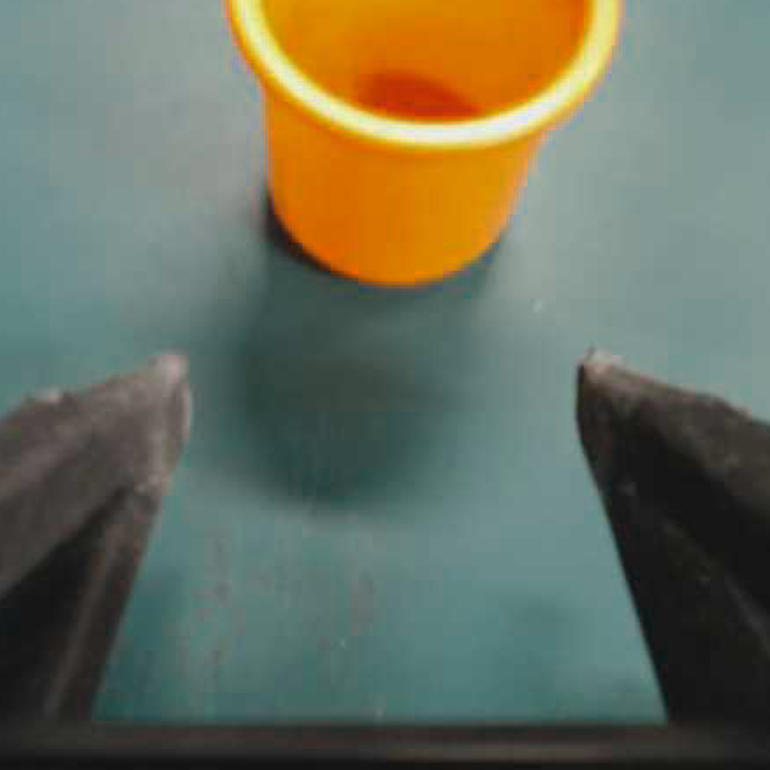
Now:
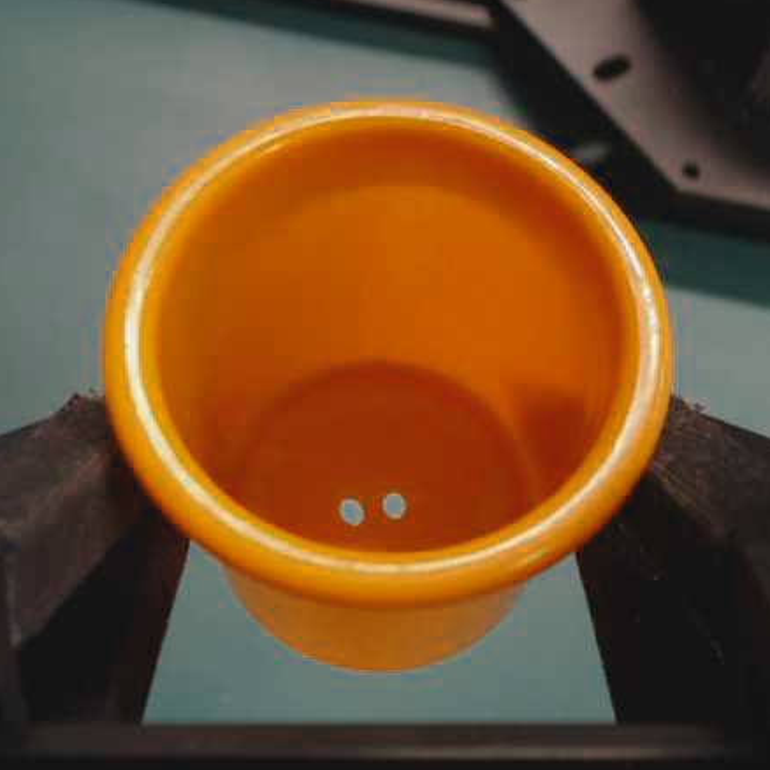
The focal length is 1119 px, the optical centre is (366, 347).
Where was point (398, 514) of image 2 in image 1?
out of view
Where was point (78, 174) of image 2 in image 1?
out of view
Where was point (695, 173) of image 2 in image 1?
out of view
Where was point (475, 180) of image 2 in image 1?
out of view
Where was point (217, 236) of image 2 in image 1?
out of view
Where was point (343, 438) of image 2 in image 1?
out of view
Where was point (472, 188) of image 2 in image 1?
out of view
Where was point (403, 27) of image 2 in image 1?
out of view
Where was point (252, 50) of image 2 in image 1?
out of view
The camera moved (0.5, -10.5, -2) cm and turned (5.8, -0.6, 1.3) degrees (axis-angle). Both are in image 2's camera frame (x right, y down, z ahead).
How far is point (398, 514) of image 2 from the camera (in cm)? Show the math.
Same point in image 1: out of view, so can't triangulate
Depth by eye ≈ 16.7 cm
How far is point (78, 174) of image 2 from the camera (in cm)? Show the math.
Same point in image 1: out of view, so can't triangulate
Depth by eye ≈ 30.7 cm
